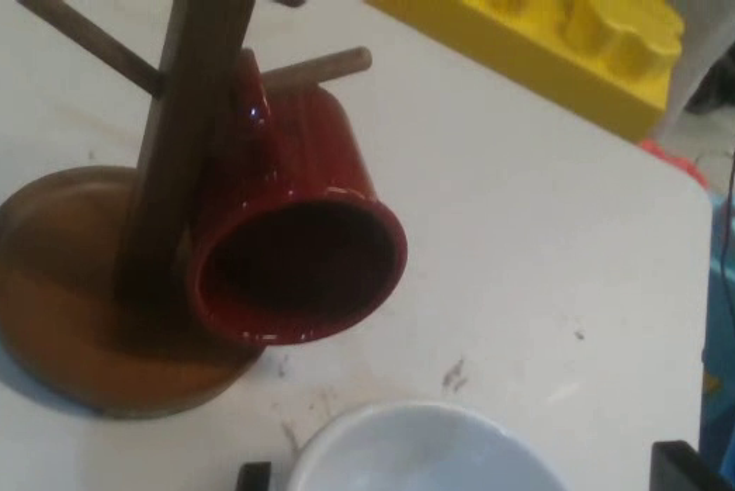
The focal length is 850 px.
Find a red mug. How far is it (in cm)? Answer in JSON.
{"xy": [300, 252], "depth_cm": 42.9}
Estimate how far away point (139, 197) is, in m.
0.370
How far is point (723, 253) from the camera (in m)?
1.067
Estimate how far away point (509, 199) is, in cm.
59.2
